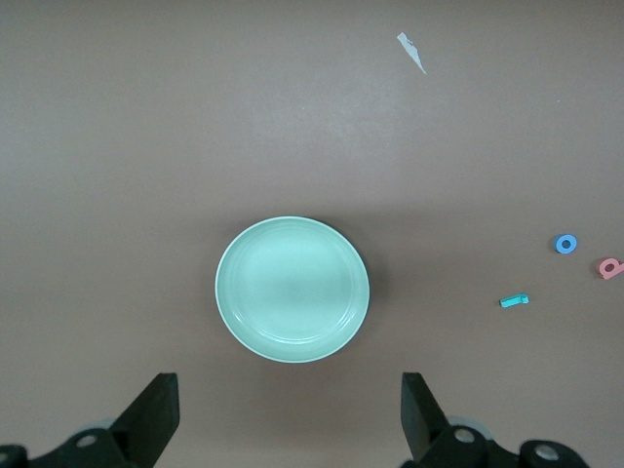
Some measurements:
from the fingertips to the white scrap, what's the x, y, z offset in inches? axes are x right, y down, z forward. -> (4.7, -11.4, 10.9)
